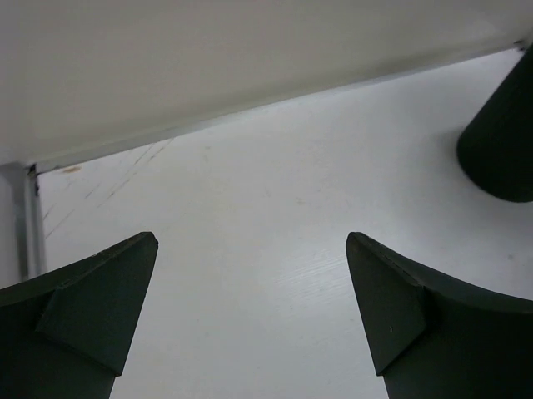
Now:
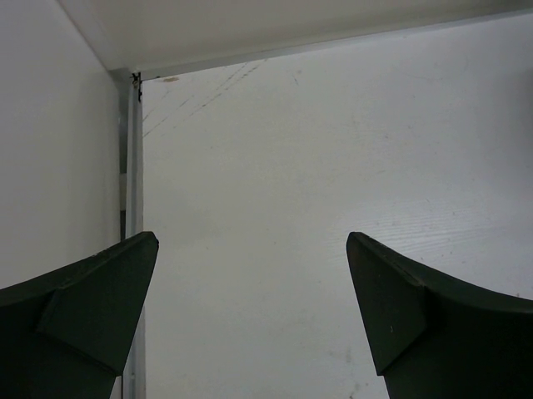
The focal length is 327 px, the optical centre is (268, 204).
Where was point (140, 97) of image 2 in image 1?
[37, 192]
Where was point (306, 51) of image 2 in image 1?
[212, 125]
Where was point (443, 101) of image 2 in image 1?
[345, 161]
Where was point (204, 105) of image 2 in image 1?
[112, 193]
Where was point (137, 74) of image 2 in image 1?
[32, 166]
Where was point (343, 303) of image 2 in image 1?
[286, 386]
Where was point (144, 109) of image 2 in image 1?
[43, 205]
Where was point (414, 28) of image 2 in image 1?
[309, 95]
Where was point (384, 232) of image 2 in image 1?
[313, 300]
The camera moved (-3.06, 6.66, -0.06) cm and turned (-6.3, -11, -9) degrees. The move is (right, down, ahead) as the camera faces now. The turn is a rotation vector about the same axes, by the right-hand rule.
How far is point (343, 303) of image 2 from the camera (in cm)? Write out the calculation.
In image 1: (286, 386)
Lens distortion: small
Without the rotation = (286, 386) rotated by (6.3, 11, 9) degrees = (322, 350)
Shift in y = 350 - 303 = 47 px
Pixels from centre = 350 - 204 = 146 px
Depth = (focal length * move down - pixels from centre * move ahead) / shift = (327 * 6.66 - 146 * (-0.06)) / 47 = (2177.82 - (-8.76)) / 47 = 2186.58 / 47 = 46.5 cm
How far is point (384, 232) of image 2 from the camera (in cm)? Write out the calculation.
In image 1: (313, 300)
Lens distortion: small
Without the rotation = (313, 300) rotated by (6.3, 11, 9) degrees = (364, 276)
Shift in y = 276 - 232 = 44 px
Pixels from centre = 276 - 204 = 72 px
Depth = (focal length * move down - pixels from centre * move ahead) / shift = (327 * 6.66 - 72 * (-0.06)) / 44 = (2177.82 - (-4.32)) / 44 = 2182.14 / 44 = 49.6 cm
